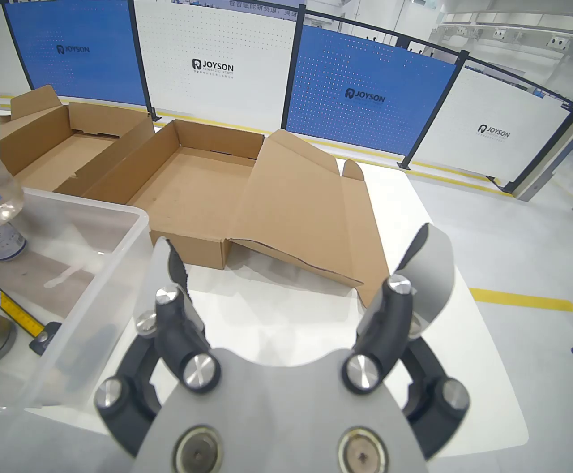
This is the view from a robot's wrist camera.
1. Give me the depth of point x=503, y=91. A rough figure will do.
Roughly 1.8 m from the viewpoint.
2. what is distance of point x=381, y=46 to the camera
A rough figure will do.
Estimated at 1.7 m.
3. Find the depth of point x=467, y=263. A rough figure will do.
Estimated at 1.5 m.
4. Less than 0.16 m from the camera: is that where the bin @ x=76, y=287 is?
nope
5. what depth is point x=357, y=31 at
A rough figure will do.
1.8 m from the camera.
